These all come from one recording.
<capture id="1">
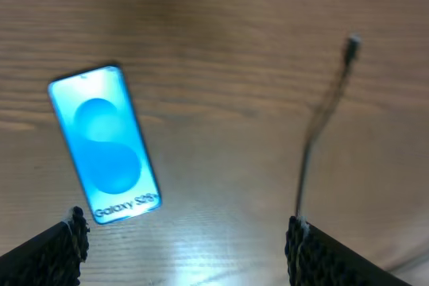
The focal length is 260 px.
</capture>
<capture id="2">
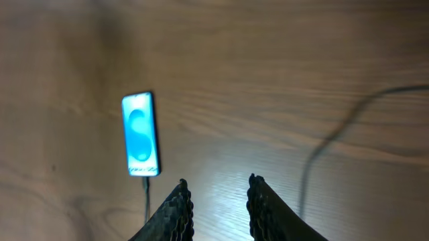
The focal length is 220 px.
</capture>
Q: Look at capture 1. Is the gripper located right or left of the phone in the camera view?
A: right
